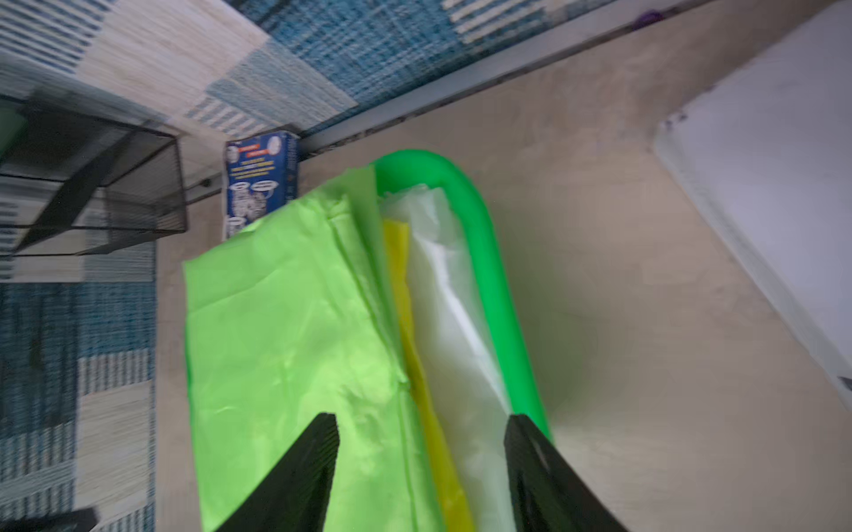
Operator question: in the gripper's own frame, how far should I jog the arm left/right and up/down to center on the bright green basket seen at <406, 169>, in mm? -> Aligning the claw with the bright green basket seen at <406, 169> in the tool frame takes 11 mm to the left and 54 mm up.
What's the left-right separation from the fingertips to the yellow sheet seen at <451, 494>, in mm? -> Roughly 16 mm to the right for the yellow sheet seen at <451, 494>.
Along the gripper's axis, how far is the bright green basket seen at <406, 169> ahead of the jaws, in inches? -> Something like 5.1 in.
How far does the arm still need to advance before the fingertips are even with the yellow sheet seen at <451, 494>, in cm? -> 3.2 cm.
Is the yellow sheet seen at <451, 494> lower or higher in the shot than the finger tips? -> In the shot, the yellow sheet seen at <451, 494> appears lower than the finger tips.
